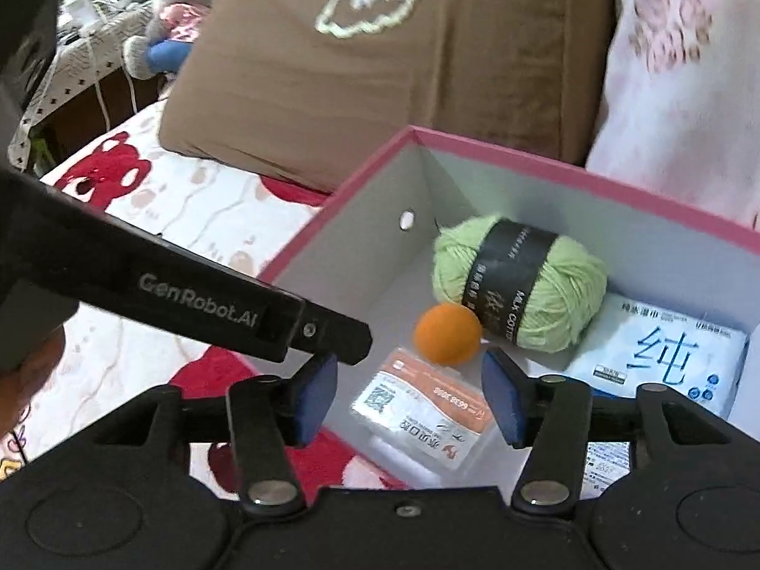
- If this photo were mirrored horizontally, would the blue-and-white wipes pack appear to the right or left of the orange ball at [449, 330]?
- Left
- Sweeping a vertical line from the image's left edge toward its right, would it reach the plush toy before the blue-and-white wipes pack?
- Yes
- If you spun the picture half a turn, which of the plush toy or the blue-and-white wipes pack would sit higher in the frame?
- The blue-and-white wipes pack
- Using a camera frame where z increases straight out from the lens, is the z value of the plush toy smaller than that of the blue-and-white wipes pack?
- No
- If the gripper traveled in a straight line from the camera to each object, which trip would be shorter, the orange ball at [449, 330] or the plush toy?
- The orange ball
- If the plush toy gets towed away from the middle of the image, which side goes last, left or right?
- Right
